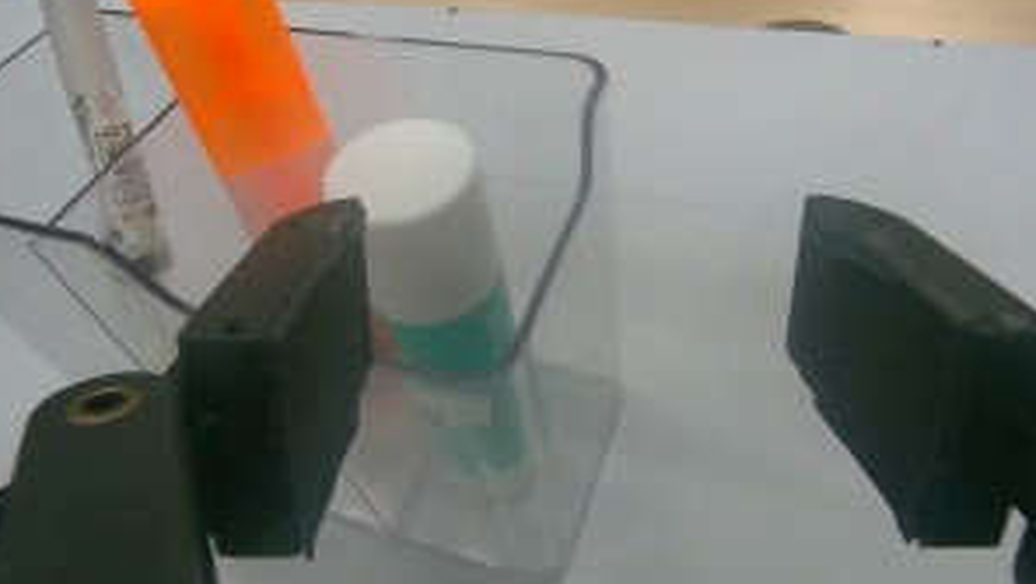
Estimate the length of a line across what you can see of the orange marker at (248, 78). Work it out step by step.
Actual size ≈ 2.3 cm
Edges: (185, 110), (295, 56)
Apparent size = √((295 - 185)² + (110 - 56)²) = 123 px
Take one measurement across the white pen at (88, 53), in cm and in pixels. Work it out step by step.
Actual size ≈ 1.2 cm
Edges: (57, 63), (110, 47)
Apparent size = √((110 - 57)² + (63 - 47)²) = 55 px
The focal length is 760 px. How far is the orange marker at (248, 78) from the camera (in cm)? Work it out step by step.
Distance = focal length × actual size / apparent size = 760 × 2.3 / 123 = 14.2 cm
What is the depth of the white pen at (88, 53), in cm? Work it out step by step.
Distance = focal length × actual size / apparent size = 760 × 1.2 / 55 = 16.6 cm
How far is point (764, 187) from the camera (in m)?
0.252
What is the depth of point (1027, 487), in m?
0.072
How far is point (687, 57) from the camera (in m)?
0.306
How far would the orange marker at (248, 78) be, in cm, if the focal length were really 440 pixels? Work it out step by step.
Distance = focal length × actual size / apparent size = 440 × 2.3 / 123 = 8.2 cm
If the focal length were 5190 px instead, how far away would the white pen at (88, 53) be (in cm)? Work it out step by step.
Distance = focal length × actual size / apparent size = 5190 × 1.2 / 55 = 113.2 cm
